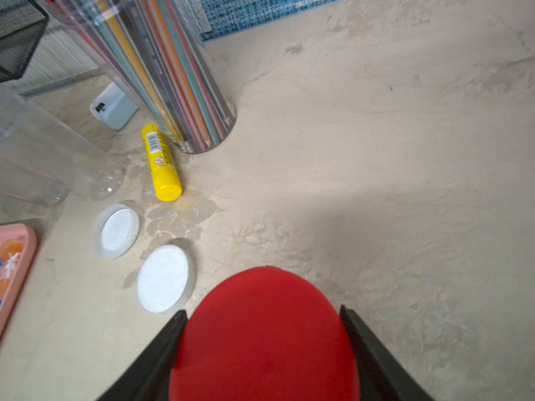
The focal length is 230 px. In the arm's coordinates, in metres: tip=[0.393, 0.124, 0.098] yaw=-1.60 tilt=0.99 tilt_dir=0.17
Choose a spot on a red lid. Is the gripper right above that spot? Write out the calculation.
Red lid: at (263, 340)
Spot straight below the gripper: (266, 326)
Offset right in the picture ≈ 0.006 m
Offset up in the picture ≈ -0.004 m
Picture right, in the arm's axes = (cos(yaw), sin(yaw)) = (cos(-1.60), sin(-1.60)) = (-0.029, -1.000)
Picture up, in the arm's axes = (-sin(yaw), cos(yaw)) = (1.000, -0.029)
Move = offset right * picture right + offset up * picture up = 0.006 * (-0.029, -1.000) + (-0.004) * (1.000, -0.029) = (-0.004, -0.006) m
Goal = tip + move = (0.393, 0.124) + (-0.004, -0.006) = (0.389, 0.118) m
Distance to move = sqrt((-0.004)^2 + (-0.006)^2) = 0.007 m
Lined up (within 0.02 m)? 0.007 < 0.02, so yes
